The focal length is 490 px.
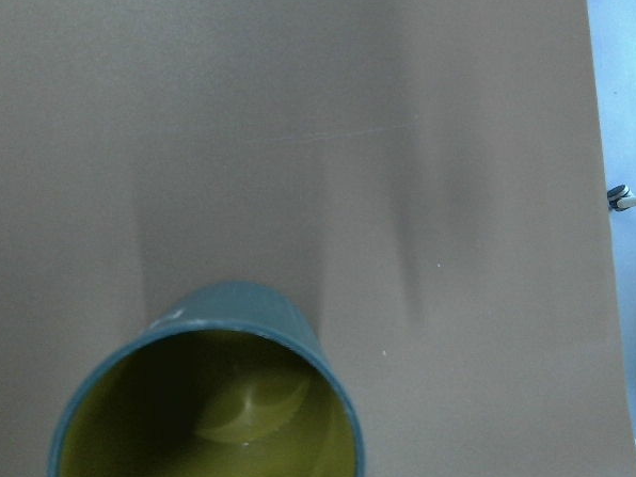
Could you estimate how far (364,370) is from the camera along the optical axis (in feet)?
0.756

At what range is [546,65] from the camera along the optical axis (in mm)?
229

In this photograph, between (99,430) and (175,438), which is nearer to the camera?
(99,430)

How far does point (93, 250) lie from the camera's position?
0.216 metres

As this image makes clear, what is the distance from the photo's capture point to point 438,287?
0.231 meters

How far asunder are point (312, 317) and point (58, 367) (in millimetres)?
114

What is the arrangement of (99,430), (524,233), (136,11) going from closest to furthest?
(99,430)
(136,11)
(524,233)

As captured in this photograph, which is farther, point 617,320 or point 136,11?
point 617,320

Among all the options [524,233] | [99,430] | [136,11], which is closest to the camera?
[99,430]

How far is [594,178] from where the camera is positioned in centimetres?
23.5

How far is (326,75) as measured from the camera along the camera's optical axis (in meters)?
0.220

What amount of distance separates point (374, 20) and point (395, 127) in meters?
0.048

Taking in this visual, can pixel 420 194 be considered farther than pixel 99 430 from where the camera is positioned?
Yes

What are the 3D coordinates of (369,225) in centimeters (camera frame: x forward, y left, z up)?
(22.6, -2.4, 0.6)

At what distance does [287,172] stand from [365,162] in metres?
0.036

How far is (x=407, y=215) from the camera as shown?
8.95 inches

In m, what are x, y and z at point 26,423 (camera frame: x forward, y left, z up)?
(0.218, 0.128, -0.081)

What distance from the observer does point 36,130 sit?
0.689 ft

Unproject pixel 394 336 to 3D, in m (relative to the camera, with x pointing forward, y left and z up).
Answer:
(0.231, -0.036, -0.046)

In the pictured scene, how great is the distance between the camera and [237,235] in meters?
0.221

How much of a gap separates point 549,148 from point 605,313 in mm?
85

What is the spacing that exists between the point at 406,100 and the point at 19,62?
0.550 feet

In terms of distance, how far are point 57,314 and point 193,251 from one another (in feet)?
0.213
